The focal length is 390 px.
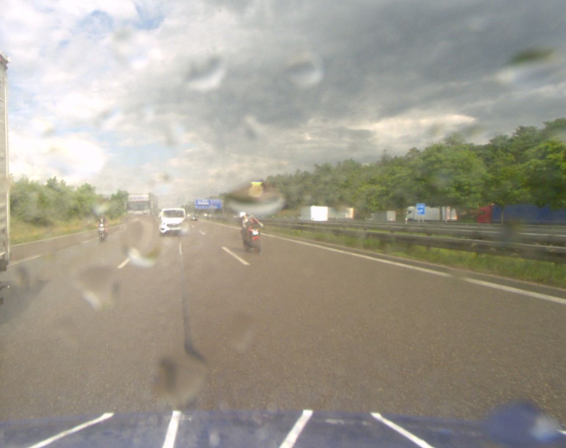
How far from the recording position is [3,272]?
447cm

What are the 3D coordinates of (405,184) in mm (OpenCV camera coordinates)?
(17083, -6089, 66008)

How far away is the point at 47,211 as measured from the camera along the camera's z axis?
133 feet

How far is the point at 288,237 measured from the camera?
78.4 feet

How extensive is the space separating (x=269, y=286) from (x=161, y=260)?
571 centimetres

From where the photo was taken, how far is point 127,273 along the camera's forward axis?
33.4ft

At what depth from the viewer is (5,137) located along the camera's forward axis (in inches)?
183

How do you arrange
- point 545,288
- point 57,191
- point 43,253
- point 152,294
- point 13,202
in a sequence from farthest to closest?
1. point 57,191
2. point 13,202
3. point 43,253
4. point 545,288
5. point 152,294

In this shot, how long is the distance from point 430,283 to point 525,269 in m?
1.87

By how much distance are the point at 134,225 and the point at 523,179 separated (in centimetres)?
4511

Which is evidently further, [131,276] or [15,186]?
[15,186]

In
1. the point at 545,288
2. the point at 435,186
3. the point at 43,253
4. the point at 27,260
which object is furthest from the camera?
the point at 435,186

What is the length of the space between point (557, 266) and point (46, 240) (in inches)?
1000

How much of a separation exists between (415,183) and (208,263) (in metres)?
58.0

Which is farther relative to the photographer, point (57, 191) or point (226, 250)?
point (57, 191)

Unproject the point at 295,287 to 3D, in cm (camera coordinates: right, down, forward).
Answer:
(13, 135, 861)

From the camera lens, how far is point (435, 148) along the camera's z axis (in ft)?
190

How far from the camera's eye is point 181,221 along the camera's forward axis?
87.5ft

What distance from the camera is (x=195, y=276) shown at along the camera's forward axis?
9755 mm

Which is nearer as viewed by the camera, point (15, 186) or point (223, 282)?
point (223, 282)

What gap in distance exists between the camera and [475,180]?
185 feet

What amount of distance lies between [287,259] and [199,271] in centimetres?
377

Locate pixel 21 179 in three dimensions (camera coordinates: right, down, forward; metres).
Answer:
(-29.13, -5.00, 37.29)
